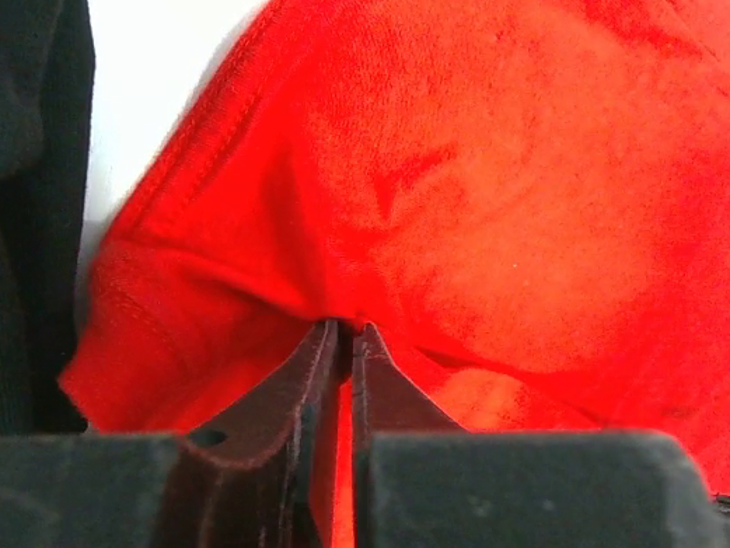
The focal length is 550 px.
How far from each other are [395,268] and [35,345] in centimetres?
8.7

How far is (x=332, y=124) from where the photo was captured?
0.433 ft

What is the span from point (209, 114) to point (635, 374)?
186 mm

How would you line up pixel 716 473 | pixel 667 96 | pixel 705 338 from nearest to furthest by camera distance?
pixel 667 96, pixel 705 338, pixel 716 473

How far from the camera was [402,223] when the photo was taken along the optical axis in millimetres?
149

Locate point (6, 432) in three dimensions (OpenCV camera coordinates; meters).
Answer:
(-0.062, 0.027, 0.095)

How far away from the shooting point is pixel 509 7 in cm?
14.0

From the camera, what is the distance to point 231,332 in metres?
0.139

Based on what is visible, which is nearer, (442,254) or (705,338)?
(442,254)

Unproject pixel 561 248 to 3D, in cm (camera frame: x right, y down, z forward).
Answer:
(6.4, -0.8, 17.7)

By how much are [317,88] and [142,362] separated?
75 mm

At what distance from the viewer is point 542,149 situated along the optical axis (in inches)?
6.33

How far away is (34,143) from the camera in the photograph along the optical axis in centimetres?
7.9

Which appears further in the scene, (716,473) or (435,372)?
(716,473)

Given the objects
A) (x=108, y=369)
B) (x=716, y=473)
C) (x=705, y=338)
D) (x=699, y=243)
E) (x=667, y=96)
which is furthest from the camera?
(x=716, y=473)

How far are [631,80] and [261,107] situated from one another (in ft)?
0.377

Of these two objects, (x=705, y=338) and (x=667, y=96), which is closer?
(x=667, y=96)

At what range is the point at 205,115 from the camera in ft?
0.392

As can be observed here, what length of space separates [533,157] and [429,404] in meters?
0.097

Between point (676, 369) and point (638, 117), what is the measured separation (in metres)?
0.113

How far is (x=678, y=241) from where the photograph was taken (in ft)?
0.653

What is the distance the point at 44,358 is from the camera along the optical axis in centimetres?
10.6

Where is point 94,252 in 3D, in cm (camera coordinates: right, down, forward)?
(-6.0, -0.5, 12.2)
